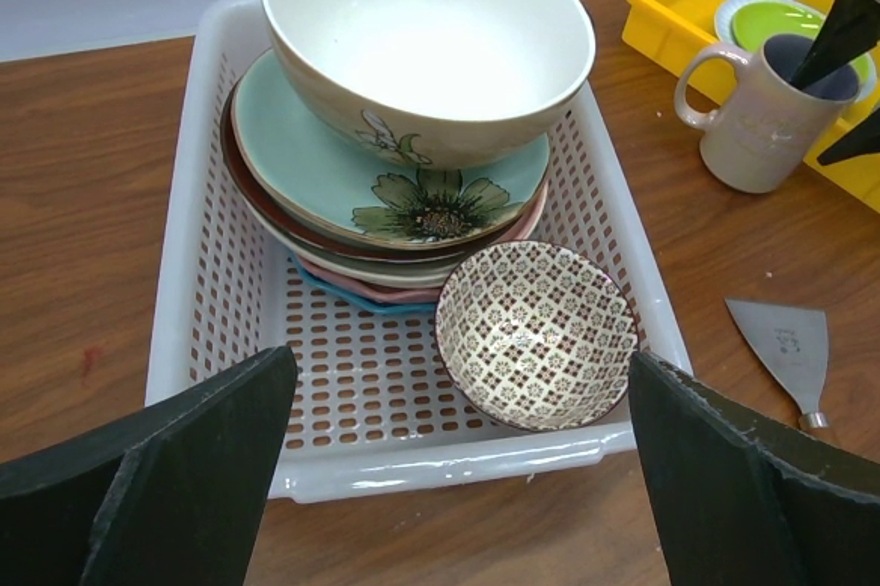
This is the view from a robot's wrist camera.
[request] Seen from the wrist camera, is moving the purple-lined cream mug toward the large cream bowl at [424, 35] a move to the right or to the left?
[reply] Left
[request] Determine if the purple-lined cream mug sits right or left of the small patterned bowl at [537, 338] in the picture.
[reply] Right
[request] relative to the white lattice bin at [383, 424], is the small patterned bowl at [537, 338] left or right in the picture?
[reply] Right
[request] The white lattice bin at [383, 424] remains still. In the picture, must the purple-lined cream mug travel down or up to get to it?
[reply] Down
[request] On screen, must the large cream bowl at [424, 35] move down or up to reach the small patterned bowl at [537, 338]?
[reply] Down
